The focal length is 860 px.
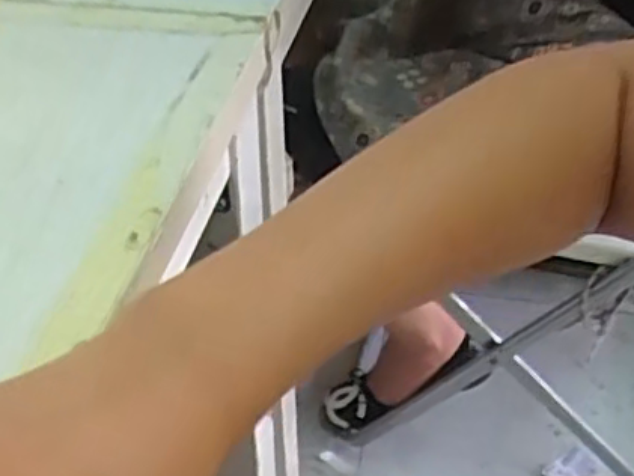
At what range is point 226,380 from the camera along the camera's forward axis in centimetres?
22.7

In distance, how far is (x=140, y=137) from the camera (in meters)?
0.426

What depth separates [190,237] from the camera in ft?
1.571

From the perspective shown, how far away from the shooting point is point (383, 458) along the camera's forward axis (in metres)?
1.098

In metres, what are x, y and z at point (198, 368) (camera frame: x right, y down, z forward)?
(-0.031, 0.034, 0.225)

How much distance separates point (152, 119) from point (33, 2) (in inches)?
6.22

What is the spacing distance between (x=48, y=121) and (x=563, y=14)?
521mm

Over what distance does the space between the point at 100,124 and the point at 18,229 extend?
8.3cm

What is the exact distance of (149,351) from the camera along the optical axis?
0.226 metres

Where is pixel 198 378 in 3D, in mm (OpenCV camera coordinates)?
(-31, 36, 224)

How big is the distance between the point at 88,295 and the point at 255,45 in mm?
208

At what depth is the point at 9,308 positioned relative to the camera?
33.9 cm

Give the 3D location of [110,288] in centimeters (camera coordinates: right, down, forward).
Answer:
(-8.2, 2.0, 34.3)

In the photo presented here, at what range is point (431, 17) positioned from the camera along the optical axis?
0.978 m

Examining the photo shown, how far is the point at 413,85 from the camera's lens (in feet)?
2.735

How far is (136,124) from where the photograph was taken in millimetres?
435
